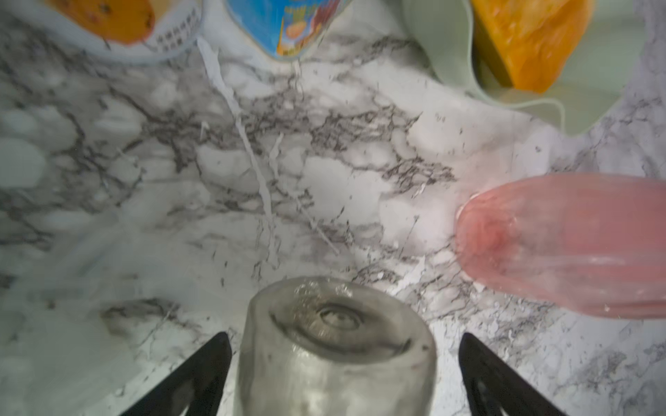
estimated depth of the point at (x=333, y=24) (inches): 5.5
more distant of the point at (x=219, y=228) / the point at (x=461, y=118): point at (x=461, y=118)
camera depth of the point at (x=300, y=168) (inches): 5.2
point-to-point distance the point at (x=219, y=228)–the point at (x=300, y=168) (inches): 2.1
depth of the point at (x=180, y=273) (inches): 4.4
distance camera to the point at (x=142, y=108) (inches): 4.2
